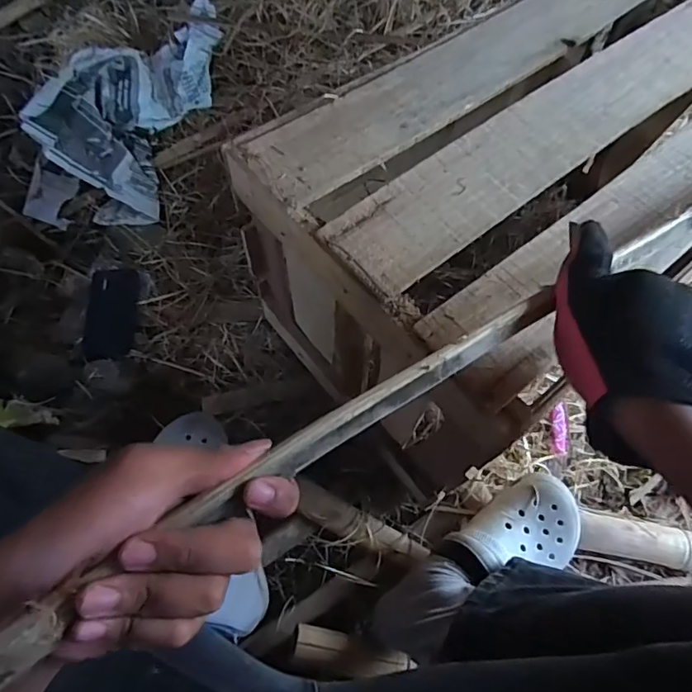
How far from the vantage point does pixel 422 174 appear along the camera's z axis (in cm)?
46.2

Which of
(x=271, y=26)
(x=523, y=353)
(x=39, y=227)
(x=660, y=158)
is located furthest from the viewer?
(x=271, y=26)

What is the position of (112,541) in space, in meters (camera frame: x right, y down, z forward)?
(-0.096, 0.080, 0.206)

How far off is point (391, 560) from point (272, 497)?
478mm

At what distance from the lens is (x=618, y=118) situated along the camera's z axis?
0.512 meters

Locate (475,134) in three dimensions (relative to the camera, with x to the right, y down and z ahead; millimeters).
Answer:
(127, -208, 491)

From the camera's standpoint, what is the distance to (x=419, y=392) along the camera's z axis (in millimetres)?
295

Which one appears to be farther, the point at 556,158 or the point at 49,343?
the point at 49,343

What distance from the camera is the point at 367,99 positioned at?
0.507 m

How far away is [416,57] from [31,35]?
109.7cm

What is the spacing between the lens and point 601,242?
0.336 m

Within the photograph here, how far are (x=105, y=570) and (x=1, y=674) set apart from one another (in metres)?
0.047

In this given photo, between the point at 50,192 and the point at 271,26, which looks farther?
the point at 271,26

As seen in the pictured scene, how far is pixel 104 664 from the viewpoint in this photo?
13.50 inches

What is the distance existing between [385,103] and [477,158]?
112 mm

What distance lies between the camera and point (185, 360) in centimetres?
85.4

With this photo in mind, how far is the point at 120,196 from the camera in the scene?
0.913 meters

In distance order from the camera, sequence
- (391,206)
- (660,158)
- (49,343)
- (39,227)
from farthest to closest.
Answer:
(39,227) → (49,343) → (660,158) → (391,206)

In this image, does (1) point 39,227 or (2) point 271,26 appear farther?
(2) point 271,26

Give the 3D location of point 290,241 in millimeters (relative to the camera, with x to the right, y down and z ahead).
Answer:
(-54, -101, 486)

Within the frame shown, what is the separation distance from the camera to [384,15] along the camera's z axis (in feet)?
3.382

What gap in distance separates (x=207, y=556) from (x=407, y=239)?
0.998 ft

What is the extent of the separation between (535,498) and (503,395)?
325 millimetres
